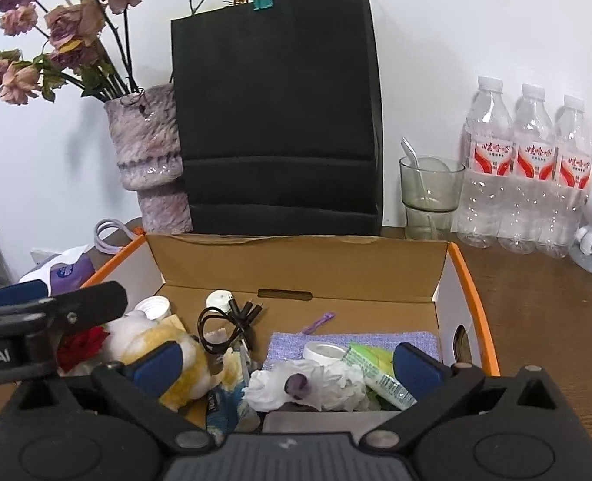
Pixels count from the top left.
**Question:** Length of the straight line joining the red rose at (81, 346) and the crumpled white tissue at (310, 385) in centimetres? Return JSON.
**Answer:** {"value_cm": 17.2}

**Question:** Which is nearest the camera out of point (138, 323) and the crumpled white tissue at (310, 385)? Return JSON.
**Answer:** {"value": "crumpled white tissue at (310, 385)"}

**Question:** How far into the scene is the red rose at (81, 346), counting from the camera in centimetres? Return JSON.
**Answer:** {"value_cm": 19.5}

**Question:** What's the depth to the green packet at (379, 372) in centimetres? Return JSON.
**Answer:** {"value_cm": 18.0}

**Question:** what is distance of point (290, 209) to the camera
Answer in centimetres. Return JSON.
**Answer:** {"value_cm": 39.4}

